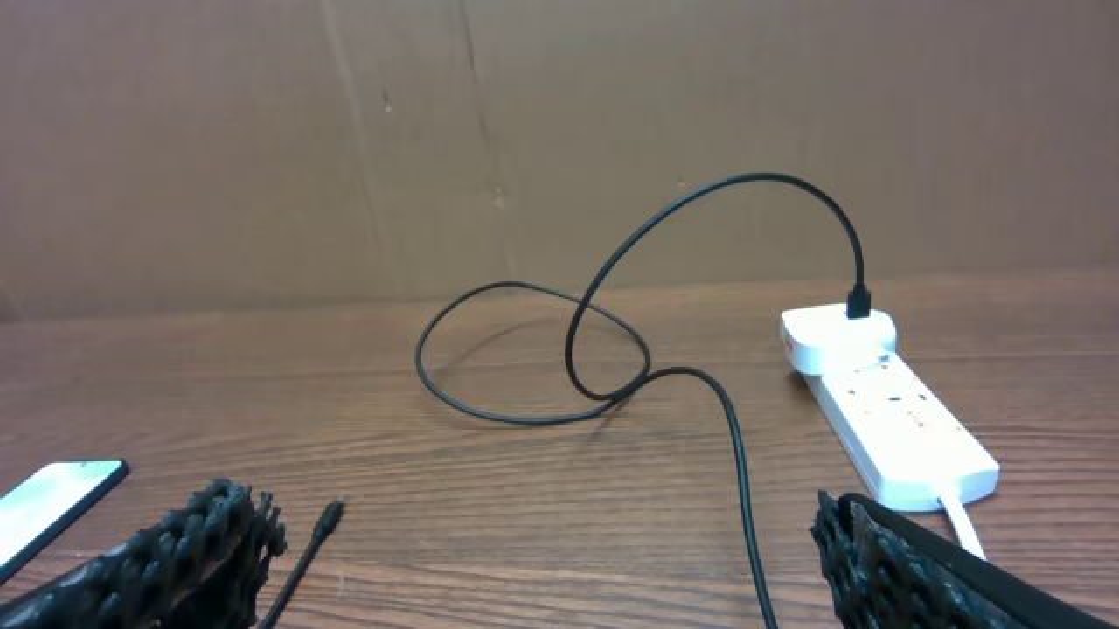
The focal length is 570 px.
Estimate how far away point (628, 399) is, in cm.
43.9
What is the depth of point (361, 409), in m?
0.47
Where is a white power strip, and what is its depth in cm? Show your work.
Position in the image: (901, 420)
Edges: (809, 308), (976, 536)
Size in the image = sqrt((976 - 809)^2 + (536 - 308)^2) = 283 px
Actual size: about 18.0 cm
Distance from the camera = focal length * actual size / size in the image = 570 * 18.0 / 283 = 36.3 cm
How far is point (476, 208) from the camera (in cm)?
61.8
